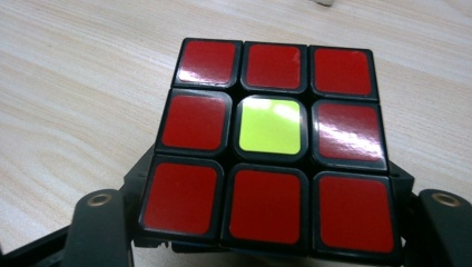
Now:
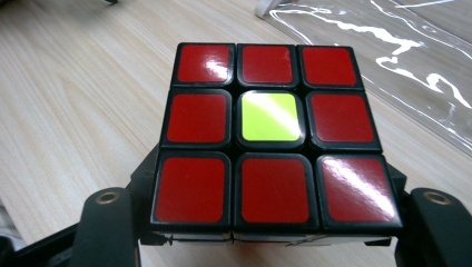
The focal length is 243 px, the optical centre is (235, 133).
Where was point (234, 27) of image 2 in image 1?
out of view
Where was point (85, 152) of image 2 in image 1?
out of view
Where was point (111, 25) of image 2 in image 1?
out of view
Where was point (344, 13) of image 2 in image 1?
out of view
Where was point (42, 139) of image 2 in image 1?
out of view
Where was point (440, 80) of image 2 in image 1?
out of view
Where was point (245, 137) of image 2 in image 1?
moved
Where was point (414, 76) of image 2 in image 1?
out of view
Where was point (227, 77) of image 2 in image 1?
moved
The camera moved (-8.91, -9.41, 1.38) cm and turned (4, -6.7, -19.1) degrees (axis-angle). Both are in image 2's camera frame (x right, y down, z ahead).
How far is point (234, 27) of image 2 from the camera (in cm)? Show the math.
Match in image 1: out of view, so can't triangulate
Estimated depth ≈ 21.3 cm
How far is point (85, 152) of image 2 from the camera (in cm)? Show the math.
Match in image 1: out of view, so can't triangulate
Estimated depth ≈ 15.6 cm
